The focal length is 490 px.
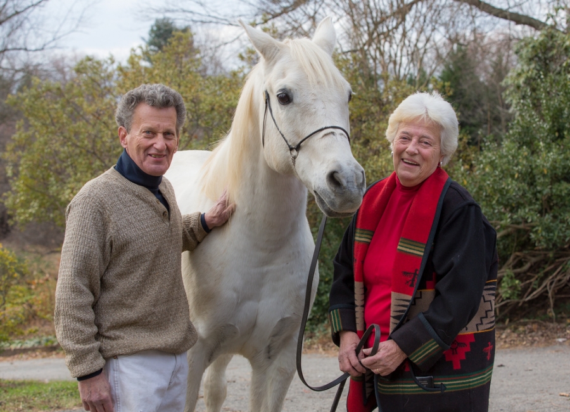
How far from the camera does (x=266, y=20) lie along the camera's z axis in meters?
9.56

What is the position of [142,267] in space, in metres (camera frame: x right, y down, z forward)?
(-0.51, 0.22, 1.75)

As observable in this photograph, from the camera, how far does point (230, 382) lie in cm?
509

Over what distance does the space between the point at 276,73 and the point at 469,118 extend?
40.0 ft

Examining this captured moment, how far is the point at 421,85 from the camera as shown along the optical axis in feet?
35.1

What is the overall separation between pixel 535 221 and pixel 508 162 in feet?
2.48

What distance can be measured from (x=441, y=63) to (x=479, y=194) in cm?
564

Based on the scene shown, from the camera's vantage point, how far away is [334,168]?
1.73 m

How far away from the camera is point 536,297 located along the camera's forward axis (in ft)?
20.8

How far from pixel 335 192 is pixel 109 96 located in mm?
7406

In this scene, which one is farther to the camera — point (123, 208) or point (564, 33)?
point (564, 33)

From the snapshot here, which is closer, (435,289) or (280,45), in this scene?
(435,289)

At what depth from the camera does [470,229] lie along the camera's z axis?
5.56ft

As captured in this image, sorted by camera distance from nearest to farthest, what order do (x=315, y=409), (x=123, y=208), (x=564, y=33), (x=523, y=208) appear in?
(x=123, y=208)
(x=315, y=409)
(x=523, y=208)
(x=564, y=33)

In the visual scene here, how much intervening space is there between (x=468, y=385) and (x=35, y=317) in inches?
348

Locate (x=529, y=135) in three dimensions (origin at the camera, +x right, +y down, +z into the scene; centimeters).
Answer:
(307, -89, 612)

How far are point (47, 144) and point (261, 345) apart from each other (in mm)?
7277

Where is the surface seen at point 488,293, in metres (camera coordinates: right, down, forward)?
(0.76, 0.33, 1.81)

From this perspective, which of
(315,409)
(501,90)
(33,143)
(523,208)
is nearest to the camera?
(315,409)

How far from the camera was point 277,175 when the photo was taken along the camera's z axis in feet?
7.29

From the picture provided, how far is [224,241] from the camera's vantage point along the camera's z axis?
2328mm

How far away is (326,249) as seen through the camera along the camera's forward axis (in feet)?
22.2

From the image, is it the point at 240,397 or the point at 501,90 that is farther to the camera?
the point at 501,90
